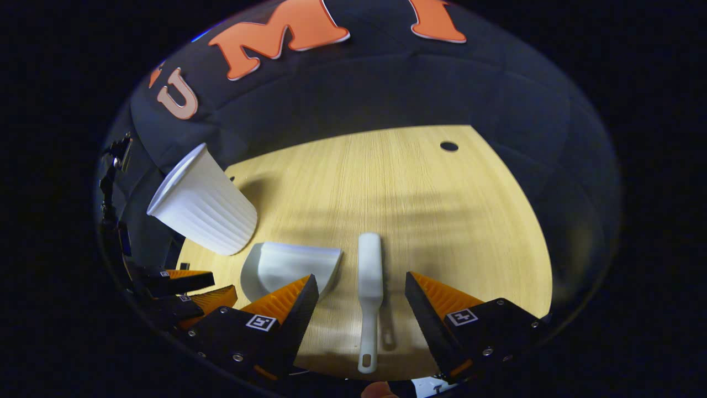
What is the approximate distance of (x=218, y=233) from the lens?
0.308 m

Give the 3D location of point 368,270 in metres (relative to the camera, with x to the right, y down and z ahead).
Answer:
(0.021, 0.117, 0.255)

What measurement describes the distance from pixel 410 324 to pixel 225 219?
0.434 meters

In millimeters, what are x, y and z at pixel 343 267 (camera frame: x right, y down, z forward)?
(-20, 135, 308)

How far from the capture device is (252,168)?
641 mm

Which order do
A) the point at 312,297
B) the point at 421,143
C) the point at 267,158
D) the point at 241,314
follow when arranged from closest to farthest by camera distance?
the point at 241,314, the point at 312,297, the point at 421,143, the point at 267,158

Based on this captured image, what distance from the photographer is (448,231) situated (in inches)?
11.93

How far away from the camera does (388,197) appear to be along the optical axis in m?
0.392

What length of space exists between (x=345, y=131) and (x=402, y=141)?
0.651ft

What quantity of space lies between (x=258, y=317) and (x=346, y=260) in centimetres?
25.4

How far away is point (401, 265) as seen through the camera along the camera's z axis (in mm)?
287

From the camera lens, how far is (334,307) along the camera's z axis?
10.18 inches

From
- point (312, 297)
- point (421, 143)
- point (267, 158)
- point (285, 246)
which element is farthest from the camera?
point (267, 158)

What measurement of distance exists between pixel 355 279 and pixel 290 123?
1.828 feet

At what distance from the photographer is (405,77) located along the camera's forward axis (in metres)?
0.353

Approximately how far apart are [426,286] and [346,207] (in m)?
0.298

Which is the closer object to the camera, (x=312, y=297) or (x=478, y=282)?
(x=312, y=297)

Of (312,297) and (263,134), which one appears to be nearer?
(312,297)

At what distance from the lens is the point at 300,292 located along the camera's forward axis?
0.118 meters

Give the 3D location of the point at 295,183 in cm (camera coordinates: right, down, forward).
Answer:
(-17.5, -6.7, 49.9)

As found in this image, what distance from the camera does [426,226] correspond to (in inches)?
12.71

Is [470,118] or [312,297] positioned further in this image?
[470,118]

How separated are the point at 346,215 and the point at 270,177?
1.135 ft
